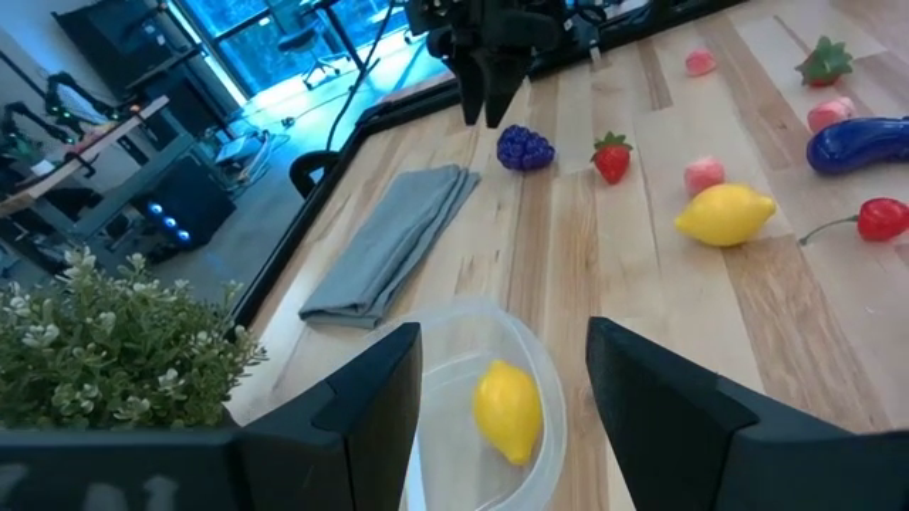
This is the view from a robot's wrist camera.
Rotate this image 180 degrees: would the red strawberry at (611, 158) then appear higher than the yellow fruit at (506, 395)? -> no
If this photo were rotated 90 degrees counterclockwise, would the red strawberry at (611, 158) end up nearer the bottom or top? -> top
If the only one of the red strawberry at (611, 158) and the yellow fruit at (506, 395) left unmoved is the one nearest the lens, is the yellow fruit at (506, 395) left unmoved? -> yes
